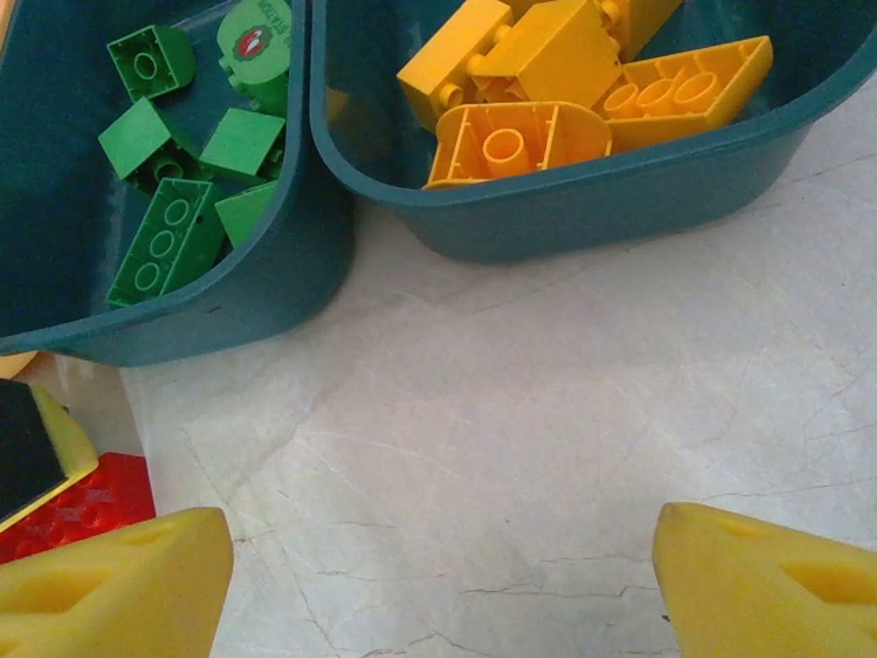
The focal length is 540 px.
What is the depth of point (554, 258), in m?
0.20
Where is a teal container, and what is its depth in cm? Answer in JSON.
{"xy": [677, 185], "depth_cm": 14.8}
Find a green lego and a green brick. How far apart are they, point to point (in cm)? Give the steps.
Green lego: at (154, 58), depth: about 29.0 cm
Green brick: at (244, 147), depth: about 25.0 cm
Gap in the image plane: about 8.9 cm
Depth gap = 29.0 - 25.0 = 4.0 cm
Total distance = sqrt(gap in the image plane^2 + depth gap^2) = sqrt(8.9^2 + 4.0^2) = 9.8 cm
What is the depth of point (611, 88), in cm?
19.9
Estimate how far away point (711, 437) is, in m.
0.17
